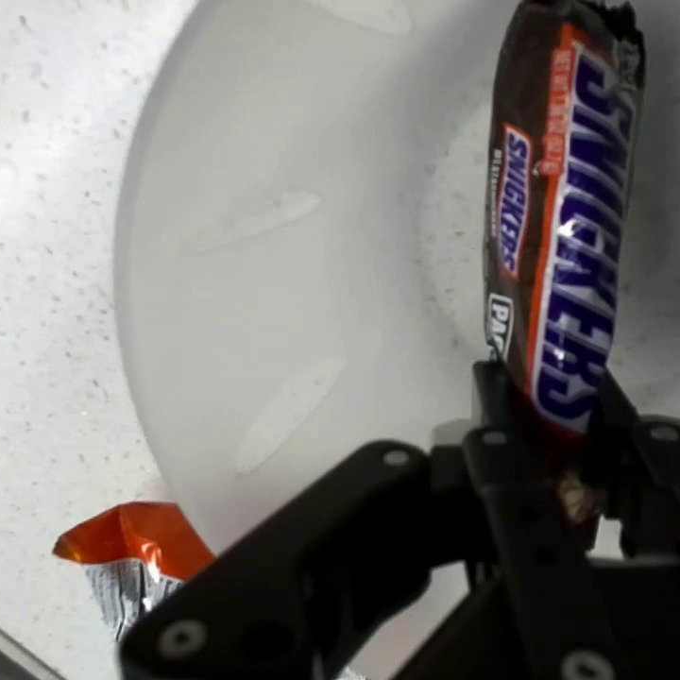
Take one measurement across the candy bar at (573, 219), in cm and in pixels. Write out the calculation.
Physical size: about 3.0 cm
Endpoints: (486, 209), (623, 226)
Apparent size = sqrt((623 - 486)^2 + (226 - 209)^2) = 138 px
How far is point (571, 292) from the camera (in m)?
0.138
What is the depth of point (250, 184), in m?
0.151
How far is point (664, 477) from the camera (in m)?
0.111
